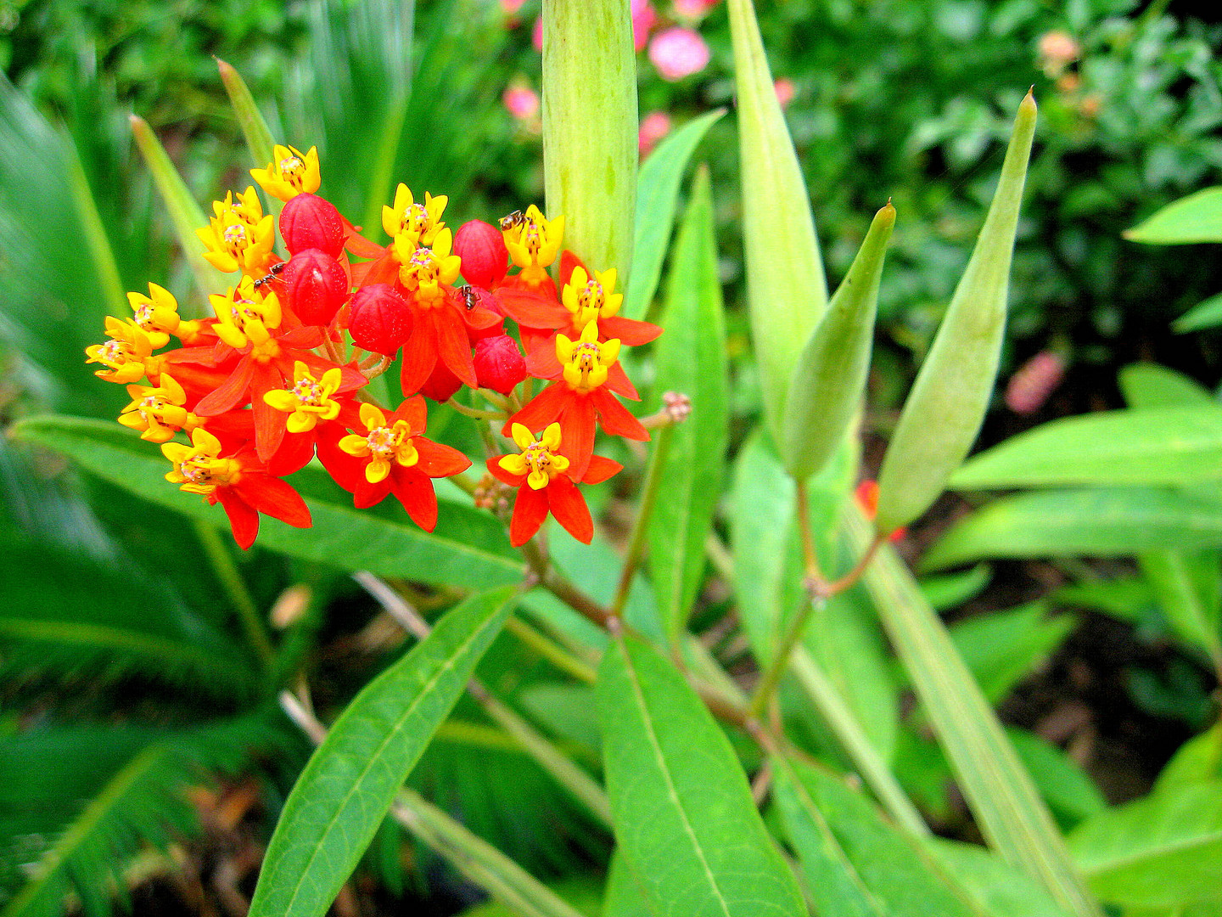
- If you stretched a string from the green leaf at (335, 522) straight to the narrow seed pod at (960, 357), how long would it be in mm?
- roughly 99 mm
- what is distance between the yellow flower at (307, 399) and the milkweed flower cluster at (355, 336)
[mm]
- I'd say 10 mm.
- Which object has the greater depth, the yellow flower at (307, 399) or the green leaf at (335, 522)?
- The green leaf lies farther out.
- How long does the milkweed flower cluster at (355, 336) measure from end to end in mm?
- I'd say 74 mm.
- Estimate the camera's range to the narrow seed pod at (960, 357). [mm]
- Roughly 150 mm.
